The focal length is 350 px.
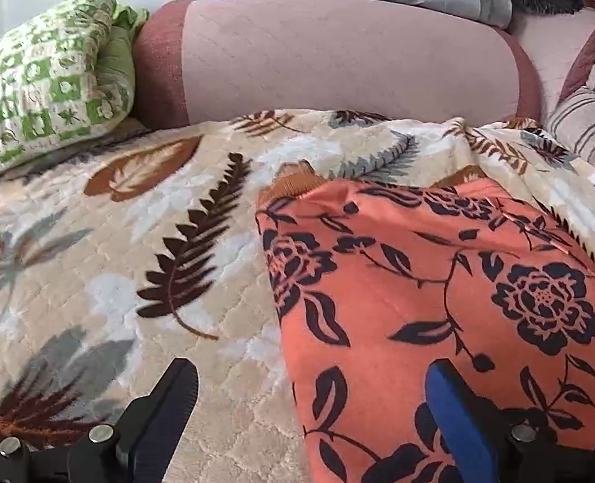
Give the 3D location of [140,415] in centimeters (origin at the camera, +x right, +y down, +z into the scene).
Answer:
(-4.2, 4.5, 7.7)

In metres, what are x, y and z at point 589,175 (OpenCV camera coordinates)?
(0.479, -0.123, 0.416)

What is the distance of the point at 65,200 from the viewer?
32.5 centimetres

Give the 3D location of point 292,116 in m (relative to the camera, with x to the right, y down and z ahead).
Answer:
(-0.008, -0.181, 0.479)

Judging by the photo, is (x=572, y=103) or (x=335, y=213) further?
(x=572, y=103)

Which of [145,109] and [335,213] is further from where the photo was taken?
[145,109]

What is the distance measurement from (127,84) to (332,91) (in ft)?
1.020

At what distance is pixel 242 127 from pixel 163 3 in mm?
466

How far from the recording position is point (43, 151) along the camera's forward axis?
1.183 ft

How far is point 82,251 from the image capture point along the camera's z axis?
263 millimetres

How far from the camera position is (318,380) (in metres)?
0.142

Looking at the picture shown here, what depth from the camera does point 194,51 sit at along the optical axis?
0.466 meters

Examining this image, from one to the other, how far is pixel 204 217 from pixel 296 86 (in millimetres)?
313

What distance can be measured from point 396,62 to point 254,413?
559 millimetres

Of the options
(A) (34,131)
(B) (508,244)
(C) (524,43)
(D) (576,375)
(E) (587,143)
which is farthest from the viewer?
(C) (524,43)

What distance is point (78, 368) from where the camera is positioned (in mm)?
179

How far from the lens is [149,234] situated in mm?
282

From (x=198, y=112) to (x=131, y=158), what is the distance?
0.158 metres

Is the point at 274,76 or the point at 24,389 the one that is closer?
the point at 24,389

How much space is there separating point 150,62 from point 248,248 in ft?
1.345

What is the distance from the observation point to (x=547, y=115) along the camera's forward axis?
588mm

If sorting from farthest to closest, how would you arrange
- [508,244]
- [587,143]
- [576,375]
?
1. [587,143]
2. [508,244]
3. [576,375]

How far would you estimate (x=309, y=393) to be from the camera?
142 millimetres
